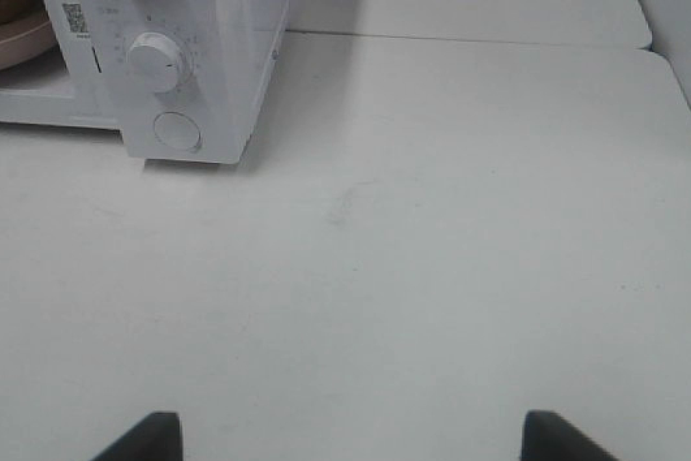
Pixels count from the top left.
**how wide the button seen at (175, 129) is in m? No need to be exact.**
approx. 0.04 meters

